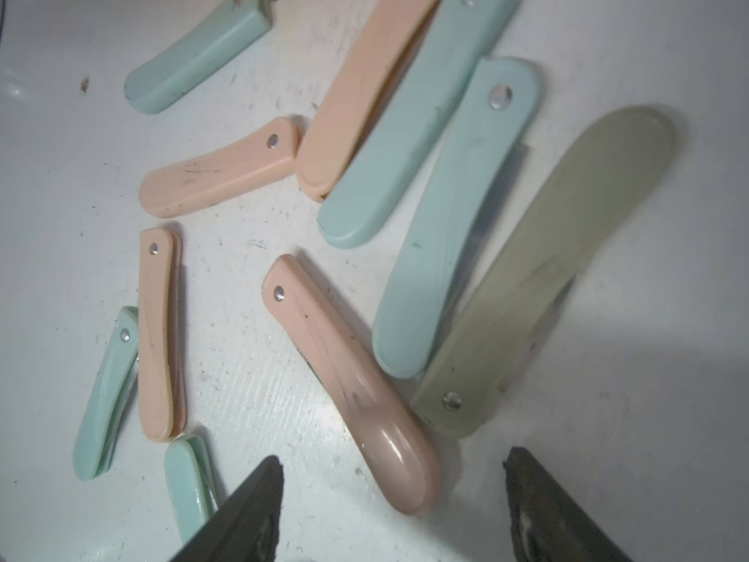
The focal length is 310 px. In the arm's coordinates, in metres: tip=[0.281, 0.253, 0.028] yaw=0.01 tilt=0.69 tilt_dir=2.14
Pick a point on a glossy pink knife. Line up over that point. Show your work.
Glossy pink knife: pixel (355, 388)
Going straight down, the gripper lands at: (384, 462)
Offset right in the image ≈ -0.010 m
Offset up in the image ≈ 0.020 m
Image right, in the arm's axes = (cos(yaw), sin(yaw)) = (cos(0.01), sin(0.01)) = (1.000, 0.010)
Image up, in the arm's axes = (-sin(yaw), cos(yaw)) = (-0.010, 1.000)
Move = offset right * image right + offset up * image up = -0.010 * (1.000, 0.010) + 0.020 * (-0.010, 1.000) = (-0.010, 0.020) m
Target = tip + move = (0.281, 0.253) + (-0.010, 0.020) = (0.271, 0.273) m
Distance to move = sqrt((-0.010)^2 + 0.020^2) = 0.022 m
Lined up before the move (within 0.02 m)? 0.022 >= 0.02, so no
